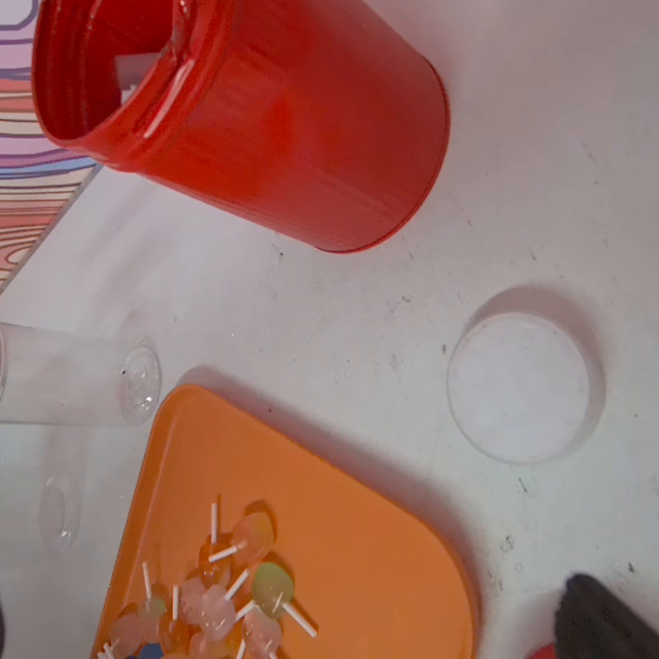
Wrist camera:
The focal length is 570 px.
I'd like to know the width of the white lid at [525, 381].
a) 11 centimetres
b) 22 centimetres
c) 5 centimetres
d) 46 centimetres

c

For this image, determine the depth of the white lid at [525, 381].
a) 31 centimetres
b) 22 centimetres

b

What's the depth to the red cup?
a) 21 centimetres
b) 13 centimetres
c) 35 centimetres
d) 8 centimetres

a

